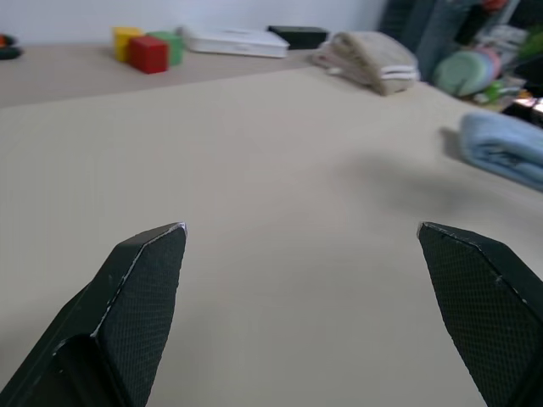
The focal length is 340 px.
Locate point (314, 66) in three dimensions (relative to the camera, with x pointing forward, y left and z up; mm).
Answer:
(680, -88, 281)

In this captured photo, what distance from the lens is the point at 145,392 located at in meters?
0.069

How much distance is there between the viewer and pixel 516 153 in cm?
43.5

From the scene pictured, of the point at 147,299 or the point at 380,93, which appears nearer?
the point at 147,299

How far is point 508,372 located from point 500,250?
0.082ft

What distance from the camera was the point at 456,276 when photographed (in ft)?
0.269

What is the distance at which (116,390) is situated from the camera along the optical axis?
60mm

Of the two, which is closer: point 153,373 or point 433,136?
point 153,373

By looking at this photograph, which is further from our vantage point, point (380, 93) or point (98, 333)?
point (380, 93)

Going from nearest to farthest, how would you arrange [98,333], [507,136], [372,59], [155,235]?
[98,333], [155,235], [507,136], [372,59]

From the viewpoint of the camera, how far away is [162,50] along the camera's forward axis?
0.475 meters

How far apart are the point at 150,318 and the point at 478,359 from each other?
0.072 metres

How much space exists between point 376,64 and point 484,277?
607 millimetres

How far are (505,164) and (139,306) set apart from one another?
1.666 feet

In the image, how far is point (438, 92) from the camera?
71.9 centimetres

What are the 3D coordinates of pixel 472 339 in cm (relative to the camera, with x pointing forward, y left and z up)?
(7.5, -4.5, -3.1)

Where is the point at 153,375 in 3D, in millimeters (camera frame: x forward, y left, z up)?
(75, 26, -38)

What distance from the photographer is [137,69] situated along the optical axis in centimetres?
48.5

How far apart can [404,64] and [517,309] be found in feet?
2.196

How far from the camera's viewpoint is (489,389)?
68 millimetres

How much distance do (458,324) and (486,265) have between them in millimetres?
19

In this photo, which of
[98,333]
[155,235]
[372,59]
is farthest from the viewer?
[372,59]

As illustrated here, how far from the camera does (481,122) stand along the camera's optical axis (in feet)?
1.542
